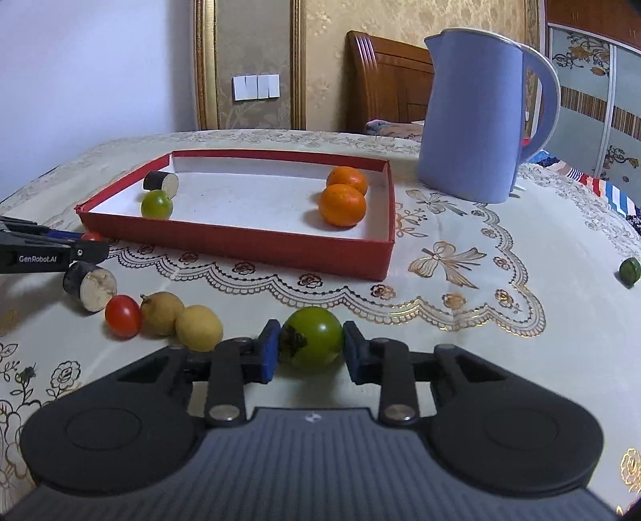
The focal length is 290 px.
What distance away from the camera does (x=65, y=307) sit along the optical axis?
7.09 inches

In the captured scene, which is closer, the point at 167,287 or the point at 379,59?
the point at 167,287

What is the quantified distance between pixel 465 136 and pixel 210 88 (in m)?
0.86

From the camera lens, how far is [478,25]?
132.1 cm

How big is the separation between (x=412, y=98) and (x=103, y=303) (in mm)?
1456

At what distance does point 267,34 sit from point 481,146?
3.039ft

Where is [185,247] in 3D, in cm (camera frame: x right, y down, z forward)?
(-10.9, -0.5, 24.3)

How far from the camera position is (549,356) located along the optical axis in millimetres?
147

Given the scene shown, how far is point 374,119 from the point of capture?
1143 millimetres

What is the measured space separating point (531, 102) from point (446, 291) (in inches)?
119.93

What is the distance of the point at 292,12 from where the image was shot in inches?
33.26

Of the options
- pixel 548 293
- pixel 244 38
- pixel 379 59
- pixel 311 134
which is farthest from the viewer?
pixel 379 59

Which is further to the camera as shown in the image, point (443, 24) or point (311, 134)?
point (443, 24)

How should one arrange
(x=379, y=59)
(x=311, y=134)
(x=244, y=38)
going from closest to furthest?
1. (x=311, y=134)
2. (x=244, y=38)
3. (x=379, y=59)

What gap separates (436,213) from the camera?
0.31 m

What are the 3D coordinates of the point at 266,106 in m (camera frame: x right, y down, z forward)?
(-0.168, -0.549, 1.008)

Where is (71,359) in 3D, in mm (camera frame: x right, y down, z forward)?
(-161, 71, 143)

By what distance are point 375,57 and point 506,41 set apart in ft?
3.33

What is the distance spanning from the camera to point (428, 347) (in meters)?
0.17

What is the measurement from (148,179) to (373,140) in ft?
1.47

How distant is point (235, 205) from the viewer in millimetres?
319

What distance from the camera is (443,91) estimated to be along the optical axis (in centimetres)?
32.8

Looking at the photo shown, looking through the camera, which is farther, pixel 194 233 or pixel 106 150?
pixel 106 150
